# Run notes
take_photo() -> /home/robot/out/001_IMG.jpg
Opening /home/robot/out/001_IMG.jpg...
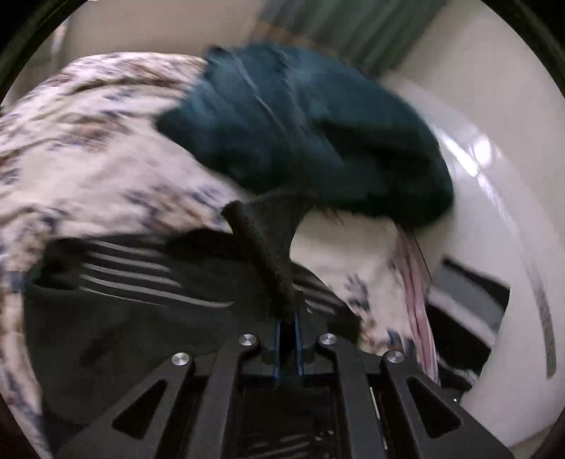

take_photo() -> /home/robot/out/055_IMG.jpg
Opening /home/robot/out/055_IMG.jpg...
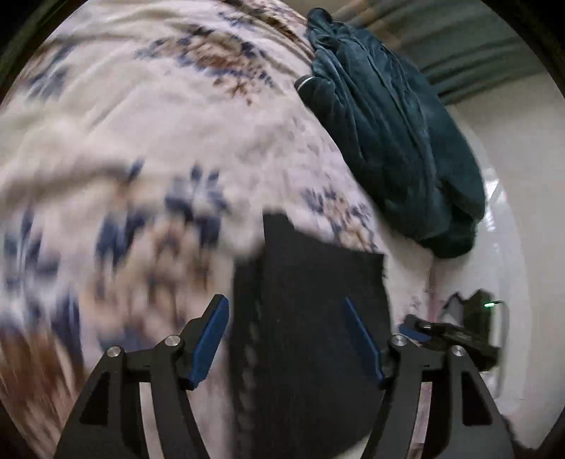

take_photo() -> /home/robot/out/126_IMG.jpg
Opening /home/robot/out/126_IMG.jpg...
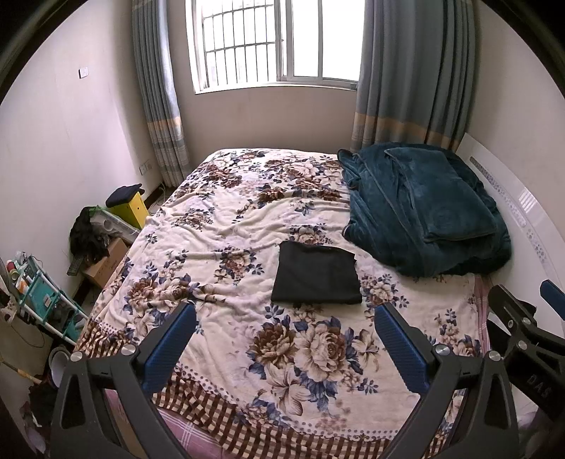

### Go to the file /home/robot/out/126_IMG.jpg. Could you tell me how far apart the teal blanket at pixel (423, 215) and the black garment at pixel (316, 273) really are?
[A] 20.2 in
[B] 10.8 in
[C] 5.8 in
[A] 20.2 in

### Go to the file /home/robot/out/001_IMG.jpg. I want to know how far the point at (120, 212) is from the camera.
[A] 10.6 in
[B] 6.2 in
[A] 10.6 in

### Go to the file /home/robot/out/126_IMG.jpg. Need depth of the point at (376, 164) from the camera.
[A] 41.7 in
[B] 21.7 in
[A] 41.7 in

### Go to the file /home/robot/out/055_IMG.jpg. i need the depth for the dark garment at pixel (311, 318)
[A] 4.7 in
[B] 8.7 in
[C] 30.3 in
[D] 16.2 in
[B] 8.7 in

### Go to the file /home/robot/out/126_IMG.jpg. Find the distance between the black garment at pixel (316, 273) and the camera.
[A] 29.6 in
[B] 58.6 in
[A] 29.6 in

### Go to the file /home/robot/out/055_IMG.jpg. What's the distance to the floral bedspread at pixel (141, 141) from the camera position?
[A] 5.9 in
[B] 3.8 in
[A] 5.9 in

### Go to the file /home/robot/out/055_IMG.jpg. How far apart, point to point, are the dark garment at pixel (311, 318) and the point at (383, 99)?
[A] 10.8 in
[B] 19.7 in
[B] 19.7 in

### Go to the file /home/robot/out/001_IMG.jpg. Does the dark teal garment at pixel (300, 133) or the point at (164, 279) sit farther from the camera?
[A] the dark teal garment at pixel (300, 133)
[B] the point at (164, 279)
[A] the dark teal garment at pixel (300, 133)

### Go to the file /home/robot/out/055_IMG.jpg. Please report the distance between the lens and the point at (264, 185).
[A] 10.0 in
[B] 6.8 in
[A] 10.0 in

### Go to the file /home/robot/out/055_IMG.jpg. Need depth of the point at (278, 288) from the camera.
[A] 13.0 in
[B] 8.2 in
[B] 8.2 in

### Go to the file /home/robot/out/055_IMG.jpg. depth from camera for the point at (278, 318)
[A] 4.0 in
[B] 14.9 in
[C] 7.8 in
[C] 7.8 in

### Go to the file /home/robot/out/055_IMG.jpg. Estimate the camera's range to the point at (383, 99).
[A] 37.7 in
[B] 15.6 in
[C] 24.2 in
[B] 15.6 in

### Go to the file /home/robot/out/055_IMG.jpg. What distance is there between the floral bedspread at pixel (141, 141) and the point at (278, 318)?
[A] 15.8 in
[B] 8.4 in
[B] 8.4 in

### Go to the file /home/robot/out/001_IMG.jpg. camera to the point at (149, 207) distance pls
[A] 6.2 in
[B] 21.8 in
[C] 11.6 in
[C] 11.6 in

